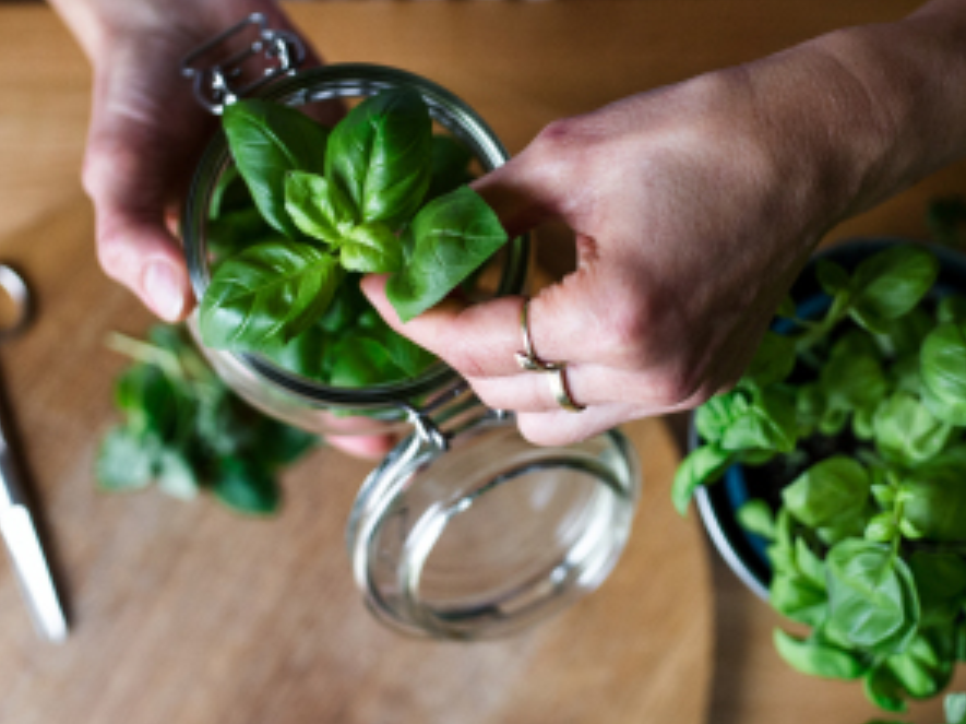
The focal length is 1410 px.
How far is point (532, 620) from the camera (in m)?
0.525
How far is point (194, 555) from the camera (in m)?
0.547
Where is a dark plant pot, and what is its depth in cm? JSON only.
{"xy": [813, 296], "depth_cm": 47.2}
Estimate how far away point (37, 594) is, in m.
0.537
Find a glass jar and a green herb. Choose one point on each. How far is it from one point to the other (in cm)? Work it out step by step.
Glass jar: pixel (456, 450), depth ≈ 44.3 cm
Green herb: pixel (944, 466), depth ≈ 41.1 cm
Gap across the image ≈ 14.5 cm
Depth gap = 44.3 − 41.1 = 3.2 cm
Total distance = √(gap across the image² + depth gap²) = √(14.5² + 3.2²) = 14.8 cm
